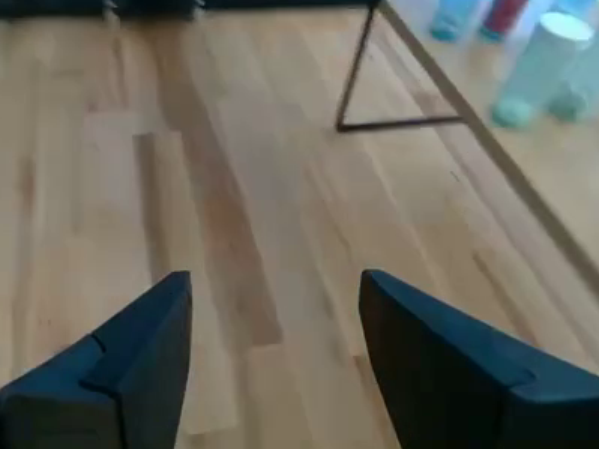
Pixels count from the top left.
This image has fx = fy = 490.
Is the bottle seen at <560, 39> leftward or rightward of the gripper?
right
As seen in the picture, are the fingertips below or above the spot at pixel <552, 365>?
above
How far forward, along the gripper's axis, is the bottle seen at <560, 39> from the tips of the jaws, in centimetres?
17.1
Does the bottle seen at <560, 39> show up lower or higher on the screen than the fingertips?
higher
